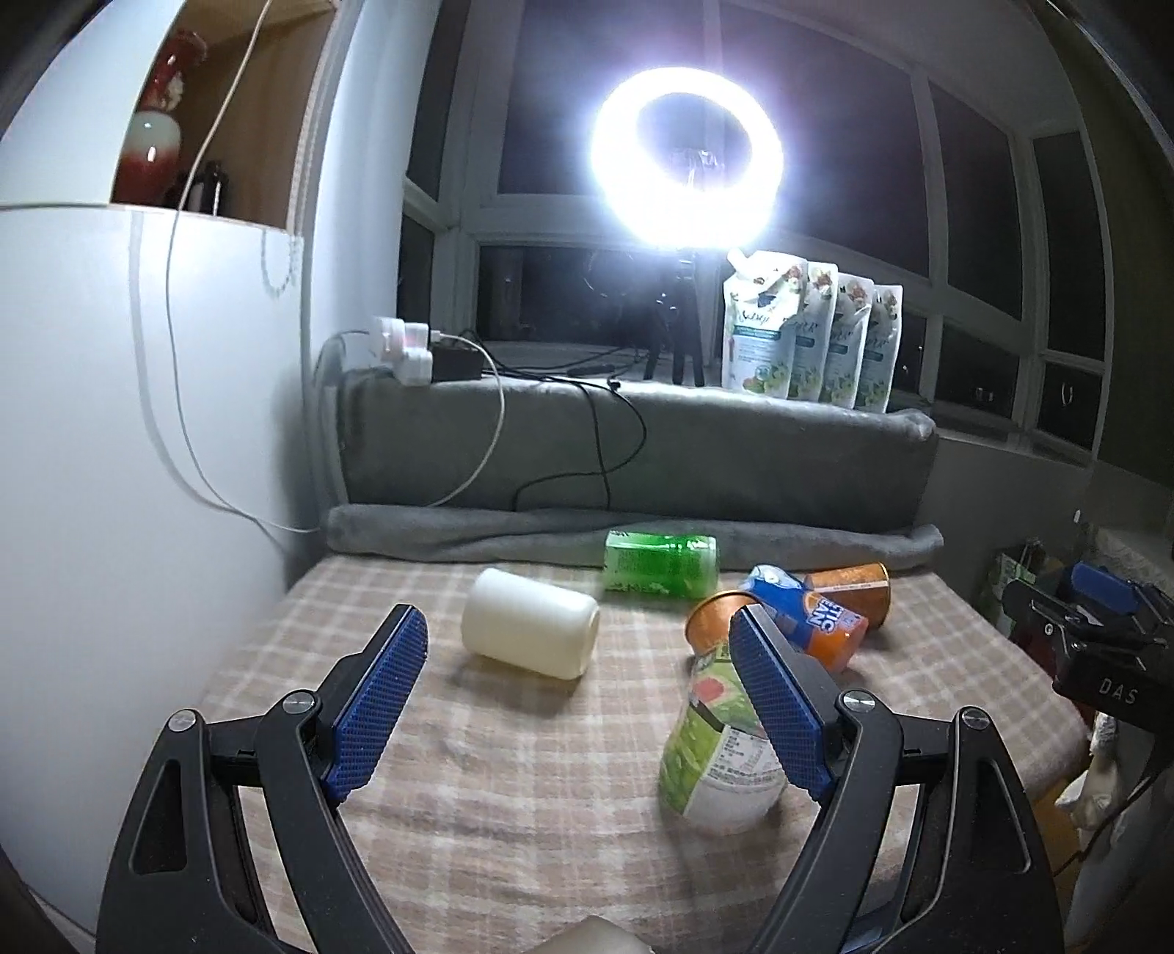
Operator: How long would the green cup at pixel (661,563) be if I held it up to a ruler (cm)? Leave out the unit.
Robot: 11.3
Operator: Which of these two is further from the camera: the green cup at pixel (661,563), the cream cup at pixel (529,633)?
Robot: green cup
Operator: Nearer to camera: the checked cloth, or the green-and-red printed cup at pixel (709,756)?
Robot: green-and-red printed cup
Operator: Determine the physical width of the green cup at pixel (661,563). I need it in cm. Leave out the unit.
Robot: 6.5
